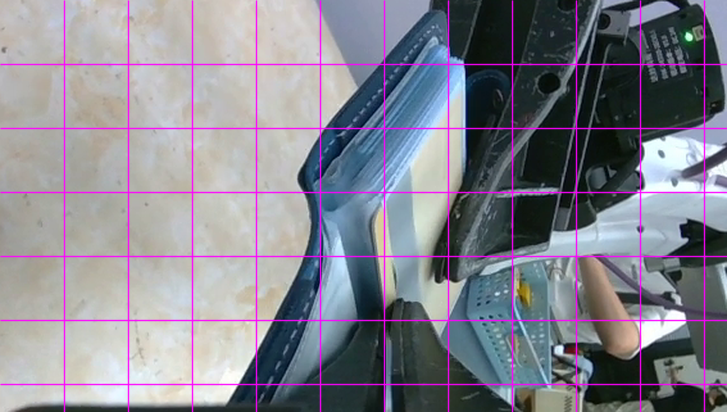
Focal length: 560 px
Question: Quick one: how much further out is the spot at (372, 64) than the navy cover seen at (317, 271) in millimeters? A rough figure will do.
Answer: 673 mm.

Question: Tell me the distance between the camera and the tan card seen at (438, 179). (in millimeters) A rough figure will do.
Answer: 147 mm.

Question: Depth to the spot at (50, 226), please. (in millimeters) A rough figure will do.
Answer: 308 mm.

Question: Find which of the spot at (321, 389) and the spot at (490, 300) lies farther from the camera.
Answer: The spot at (490, 300).

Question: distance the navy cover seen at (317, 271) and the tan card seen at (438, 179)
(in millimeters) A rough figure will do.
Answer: 53 mm.

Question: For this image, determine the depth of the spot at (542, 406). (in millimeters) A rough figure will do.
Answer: 2926 mm.

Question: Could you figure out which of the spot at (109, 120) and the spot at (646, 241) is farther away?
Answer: The spot at (646, 241).

